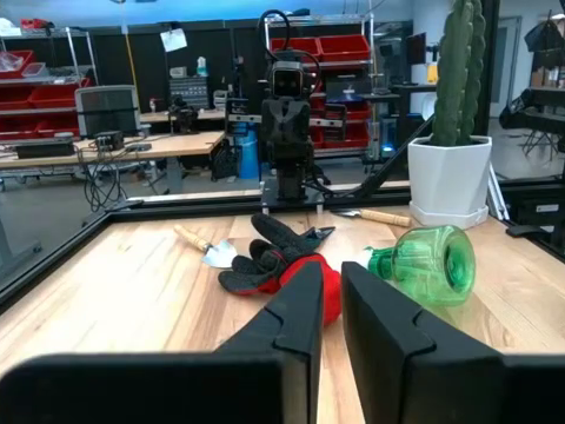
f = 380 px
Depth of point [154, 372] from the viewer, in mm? about 36 mm
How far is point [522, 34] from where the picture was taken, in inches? about 188.9 in
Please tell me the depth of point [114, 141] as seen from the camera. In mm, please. about 2188 mm
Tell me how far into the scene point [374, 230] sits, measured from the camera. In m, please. about 0.651 m
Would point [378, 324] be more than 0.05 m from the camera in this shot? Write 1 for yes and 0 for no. 1
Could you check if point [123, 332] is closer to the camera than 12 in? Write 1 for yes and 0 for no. 0
